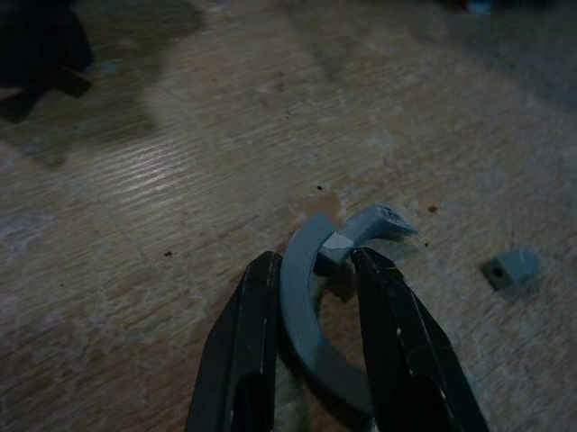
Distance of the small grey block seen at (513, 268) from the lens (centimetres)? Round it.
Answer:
It's roughly 12 cm from the lens.
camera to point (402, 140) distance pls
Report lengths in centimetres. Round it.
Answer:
Around 15 cm.
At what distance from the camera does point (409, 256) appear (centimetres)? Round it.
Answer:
13 cm or so.
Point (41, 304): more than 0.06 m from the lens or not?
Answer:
yep
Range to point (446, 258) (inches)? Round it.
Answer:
About 5 in.
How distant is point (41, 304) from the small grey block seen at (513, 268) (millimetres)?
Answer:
Close to 145 mm.
